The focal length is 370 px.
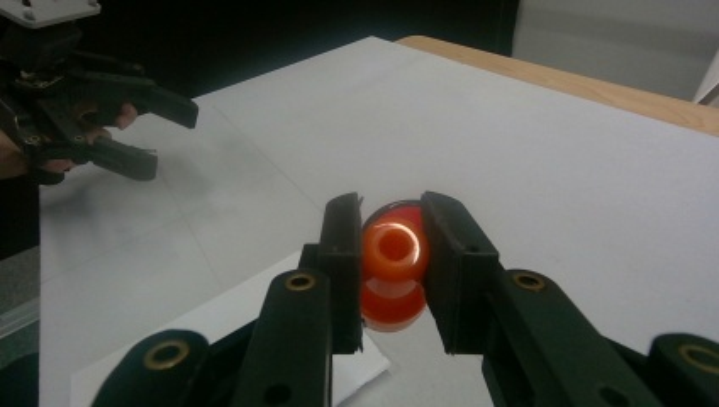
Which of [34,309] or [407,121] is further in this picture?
[34,309]

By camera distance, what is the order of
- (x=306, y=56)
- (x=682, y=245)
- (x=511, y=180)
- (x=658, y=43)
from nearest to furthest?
(x=682, y=245) < (x=511, y=180) < (x=306, y=56) < (x=658, y=43)

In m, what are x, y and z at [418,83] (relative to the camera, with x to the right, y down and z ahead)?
(0.073, -0.147, 0.454)

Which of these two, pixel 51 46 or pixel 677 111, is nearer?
pixel 51 46

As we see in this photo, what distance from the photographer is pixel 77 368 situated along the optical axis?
0.21 metres

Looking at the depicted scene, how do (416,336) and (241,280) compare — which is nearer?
(416,336)

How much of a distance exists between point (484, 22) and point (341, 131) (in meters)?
1.05

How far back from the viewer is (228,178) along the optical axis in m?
0.34

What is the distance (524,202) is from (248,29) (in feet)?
1.68

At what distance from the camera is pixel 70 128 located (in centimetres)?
24.3

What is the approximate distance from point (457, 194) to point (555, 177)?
81 mm

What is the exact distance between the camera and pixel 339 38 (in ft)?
2.33

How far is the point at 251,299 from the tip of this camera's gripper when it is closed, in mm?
156

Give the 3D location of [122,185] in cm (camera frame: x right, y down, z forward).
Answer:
(-22.8, -1.7, 35.5)

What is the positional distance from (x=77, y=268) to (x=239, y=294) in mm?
139

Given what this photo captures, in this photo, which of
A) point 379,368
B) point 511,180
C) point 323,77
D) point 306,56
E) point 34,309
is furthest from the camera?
point 34,309

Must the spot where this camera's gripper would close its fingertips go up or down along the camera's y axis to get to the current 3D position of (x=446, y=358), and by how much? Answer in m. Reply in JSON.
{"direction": "down", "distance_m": 0.075}

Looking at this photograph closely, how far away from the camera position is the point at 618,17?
134.9 centimetres

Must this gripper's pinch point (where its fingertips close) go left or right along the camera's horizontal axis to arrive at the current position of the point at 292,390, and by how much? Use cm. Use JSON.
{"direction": "left", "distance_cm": 1.7}

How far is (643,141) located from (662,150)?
1.7 centimetres

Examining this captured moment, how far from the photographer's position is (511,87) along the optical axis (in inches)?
16.62

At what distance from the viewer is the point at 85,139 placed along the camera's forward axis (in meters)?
0.24

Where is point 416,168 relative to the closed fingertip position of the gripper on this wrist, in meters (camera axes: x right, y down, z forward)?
(0.041, -0.037, 0.211)

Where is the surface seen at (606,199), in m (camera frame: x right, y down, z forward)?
(0.181, -0.003, 0.268)

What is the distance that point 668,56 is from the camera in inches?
51.93

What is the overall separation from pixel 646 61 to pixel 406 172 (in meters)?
1.55

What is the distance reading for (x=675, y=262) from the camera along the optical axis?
221mm
